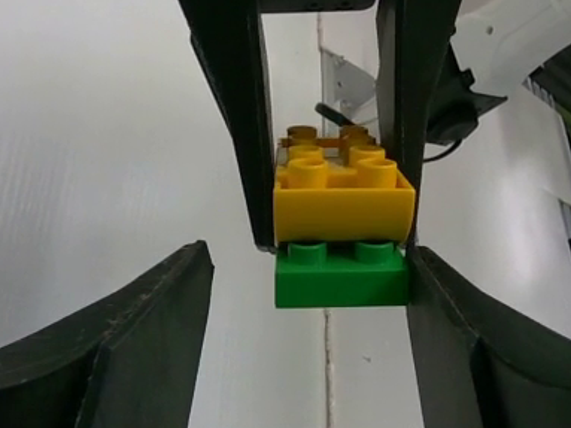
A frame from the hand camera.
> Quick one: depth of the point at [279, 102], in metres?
0.55 metres
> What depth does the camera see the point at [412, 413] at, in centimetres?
51 centimetres
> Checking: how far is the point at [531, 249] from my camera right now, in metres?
0.78 metres
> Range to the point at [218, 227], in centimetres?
45 centimetres
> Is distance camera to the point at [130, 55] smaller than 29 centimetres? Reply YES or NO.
NO
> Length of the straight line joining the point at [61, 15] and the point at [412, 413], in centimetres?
43 centimetres
